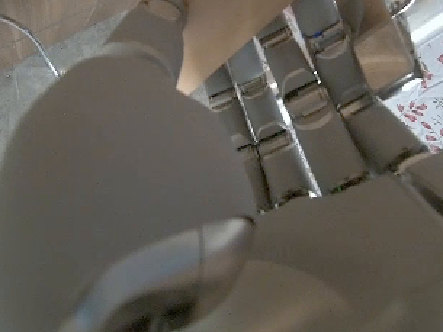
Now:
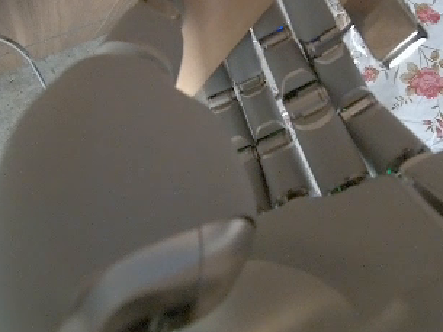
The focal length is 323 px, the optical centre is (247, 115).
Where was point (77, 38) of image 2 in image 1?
[69, 28]
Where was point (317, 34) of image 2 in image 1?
moved
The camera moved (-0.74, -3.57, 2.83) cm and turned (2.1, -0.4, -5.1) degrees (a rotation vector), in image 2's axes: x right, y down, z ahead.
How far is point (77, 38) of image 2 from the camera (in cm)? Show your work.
Same point in image 1: (69, 28)
Lens distortion: small, but non-square pixels can throw off triangulation
Depth by eye ≈ 76.6 cm
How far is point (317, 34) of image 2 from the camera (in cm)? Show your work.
Same point in image 1: it moved, so can't triangulate
Depth by eye ≈ 11.5 cm
